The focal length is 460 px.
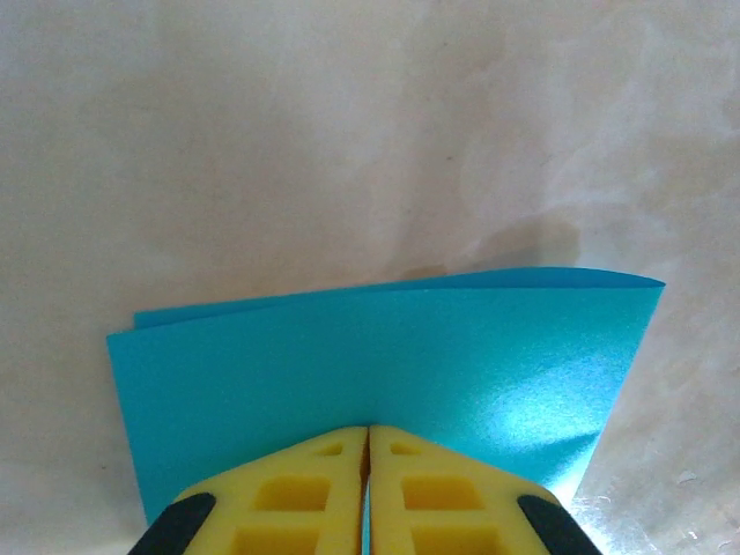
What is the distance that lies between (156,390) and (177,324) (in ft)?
0.038

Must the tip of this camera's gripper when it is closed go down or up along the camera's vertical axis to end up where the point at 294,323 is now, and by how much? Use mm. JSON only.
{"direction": "up", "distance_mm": 28}

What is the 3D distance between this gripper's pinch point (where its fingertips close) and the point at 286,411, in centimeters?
2.3

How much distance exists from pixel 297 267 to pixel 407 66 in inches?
1.33

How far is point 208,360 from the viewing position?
7.0cm

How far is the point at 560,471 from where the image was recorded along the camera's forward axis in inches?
4.48

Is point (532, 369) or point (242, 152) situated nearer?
point (242, 152)

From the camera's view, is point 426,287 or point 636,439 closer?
point 426,287

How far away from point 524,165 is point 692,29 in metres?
0.039

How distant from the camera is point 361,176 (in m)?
0.069

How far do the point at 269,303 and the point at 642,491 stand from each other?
0.149 metres

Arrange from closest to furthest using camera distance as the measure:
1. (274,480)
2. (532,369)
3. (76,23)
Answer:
(76,23), (274,480), (532,369)

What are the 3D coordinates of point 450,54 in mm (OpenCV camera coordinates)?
(13, -33, 67)

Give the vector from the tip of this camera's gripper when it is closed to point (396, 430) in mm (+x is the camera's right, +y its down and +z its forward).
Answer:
(6, -6, -7)

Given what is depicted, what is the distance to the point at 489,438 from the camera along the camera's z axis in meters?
0.100

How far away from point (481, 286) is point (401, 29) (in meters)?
0.044

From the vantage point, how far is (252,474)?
0.070 metres

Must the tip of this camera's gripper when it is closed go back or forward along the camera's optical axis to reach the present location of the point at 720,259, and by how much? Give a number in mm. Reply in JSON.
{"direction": "forward", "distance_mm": 19}

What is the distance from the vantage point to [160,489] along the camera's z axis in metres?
0.078

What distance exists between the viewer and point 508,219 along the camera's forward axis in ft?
0.272

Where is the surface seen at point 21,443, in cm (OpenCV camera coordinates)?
(-5.1, 2.4, 6.7)

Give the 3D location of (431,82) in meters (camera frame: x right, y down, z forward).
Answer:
(0.010, -0.030, 0.067)

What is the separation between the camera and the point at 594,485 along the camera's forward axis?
0.136 m

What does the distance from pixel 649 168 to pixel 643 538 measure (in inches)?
5.79

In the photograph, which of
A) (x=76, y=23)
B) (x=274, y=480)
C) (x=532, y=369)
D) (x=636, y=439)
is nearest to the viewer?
(x=76, y=23)

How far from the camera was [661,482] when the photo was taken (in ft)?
0.501

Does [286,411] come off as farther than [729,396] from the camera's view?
No
